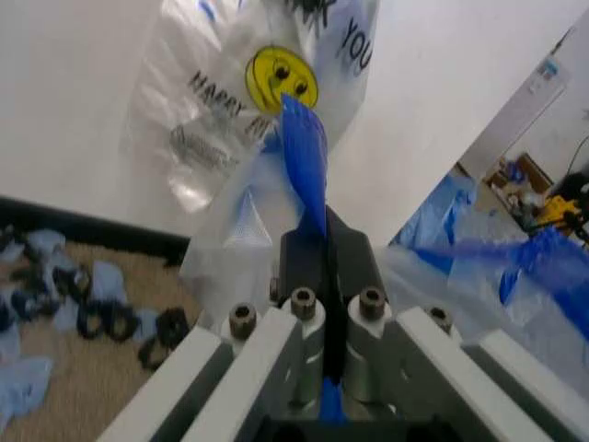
farther of pixel column 159, row 29 and pixel column 519, row 165 - pixel column 519, row 165
depth to pixel column 360, row 274 - 0.10 m
range to pixel column 480, row 82 - 0.58 m
depth difference (pixel column 569, row 170 farther than pixel column 135, row 165) - 3.00 m
spatial distance pixel column 159, row 29 to pixel column 519, row 165 - 4.12 m
viewer distance to pixel column 67, row 121 - 0.39 m
